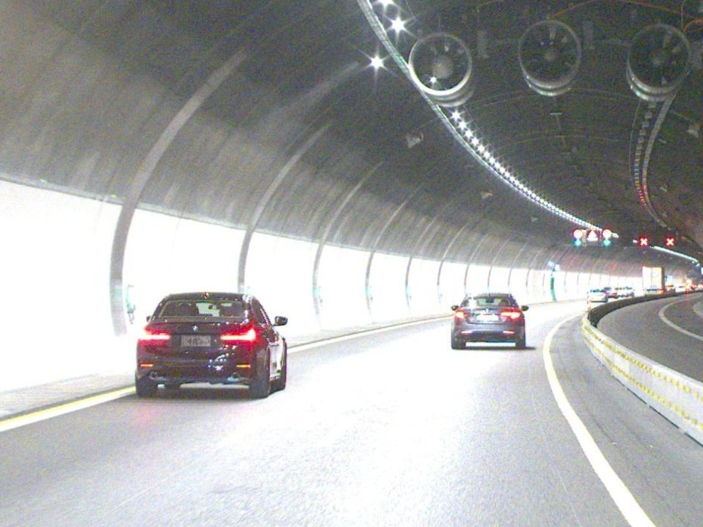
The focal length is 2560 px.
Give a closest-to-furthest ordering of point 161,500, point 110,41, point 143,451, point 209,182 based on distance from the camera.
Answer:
1. point 161,500
2. point 143,451
3. point 110,41
4. point 209,182

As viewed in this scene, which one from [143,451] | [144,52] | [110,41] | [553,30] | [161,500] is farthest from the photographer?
[553,30]

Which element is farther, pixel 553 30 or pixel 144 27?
pixel 553 30

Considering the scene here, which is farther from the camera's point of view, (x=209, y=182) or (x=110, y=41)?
(x=209, y=182)

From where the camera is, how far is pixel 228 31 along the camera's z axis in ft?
143

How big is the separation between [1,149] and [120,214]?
432 inches

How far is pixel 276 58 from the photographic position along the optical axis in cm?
4979

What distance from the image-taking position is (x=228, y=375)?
1331 inches

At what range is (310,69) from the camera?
54.1m

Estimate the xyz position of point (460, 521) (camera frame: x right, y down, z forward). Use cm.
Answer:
(71, 168, 1672)

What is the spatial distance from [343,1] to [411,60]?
1279 centimetres

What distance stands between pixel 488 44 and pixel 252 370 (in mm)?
26215

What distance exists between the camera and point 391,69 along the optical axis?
208 ft

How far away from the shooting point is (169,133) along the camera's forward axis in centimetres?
4623

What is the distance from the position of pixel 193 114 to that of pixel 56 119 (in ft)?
34.6

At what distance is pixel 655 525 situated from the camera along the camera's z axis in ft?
53.5

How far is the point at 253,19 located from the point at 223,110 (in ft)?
19.2

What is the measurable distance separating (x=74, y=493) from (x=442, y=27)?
137ft

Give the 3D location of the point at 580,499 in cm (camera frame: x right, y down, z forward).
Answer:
(164, 169, 1835)

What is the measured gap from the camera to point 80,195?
135 ft

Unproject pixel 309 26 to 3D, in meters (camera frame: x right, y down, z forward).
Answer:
(-0.79, -4.51, 49.30)

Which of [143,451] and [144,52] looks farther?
[144,52]

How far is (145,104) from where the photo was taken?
4240 cm
